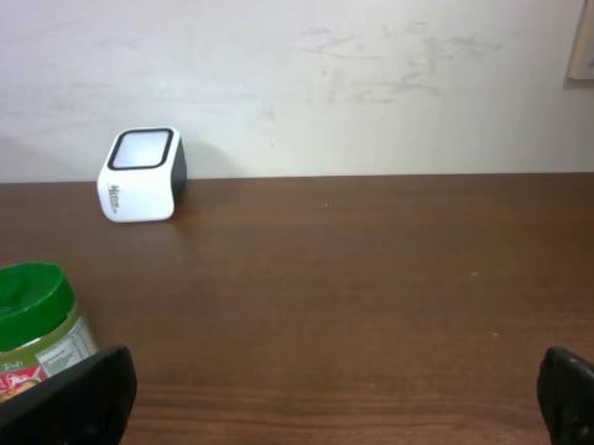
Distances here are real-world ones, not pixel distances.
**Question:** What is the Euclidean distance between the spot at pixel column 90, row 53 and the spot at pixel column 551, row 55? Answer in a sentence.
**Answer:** Between the spot at pixel column 90, row 53 and the spot at pixel column 551, row 55, the distance is 626 mm.

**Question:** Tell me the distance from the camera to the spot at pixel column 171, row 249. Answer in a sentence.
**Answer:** The distance between the lens and the spot at pixel column 171, row 249 is 474 mm.

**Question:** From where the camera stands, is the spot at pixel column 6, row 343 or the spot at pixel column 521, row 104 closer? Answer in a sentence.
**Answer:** Of the spot at pixel column 6, row 343 and the spot at pixel column 521, row 104, the lower depth value goes to the spot at pixel column 6, row 343.

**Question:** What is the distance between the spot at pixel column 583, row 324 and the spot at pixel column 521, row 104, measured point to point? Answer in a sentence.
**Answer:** The vector from the spot at pixel column 583, row 324 to the spot at pixel column 521, row 104 has a length of 349 mm.

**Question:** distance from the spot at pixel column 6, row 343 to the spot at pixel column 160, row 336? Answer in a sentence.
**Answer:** The distance separating the spot at pixel column 6, row 343 and the spot at pixel column 160, row 336 is roughly 112 mm.

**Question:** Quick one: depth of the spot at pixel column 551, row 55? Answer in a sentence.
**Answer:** The distance from the camera to the spot at pixel column 551, row 55 is 507 mm.

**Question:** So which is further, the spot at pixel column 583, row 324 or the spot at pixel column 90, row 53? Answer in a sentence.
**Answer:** Measured from the camera, the farther of the spot at pixel column 583, row 324 and the spot at pixel column 90, row 53 is the spot at pixel column 90, row 53.

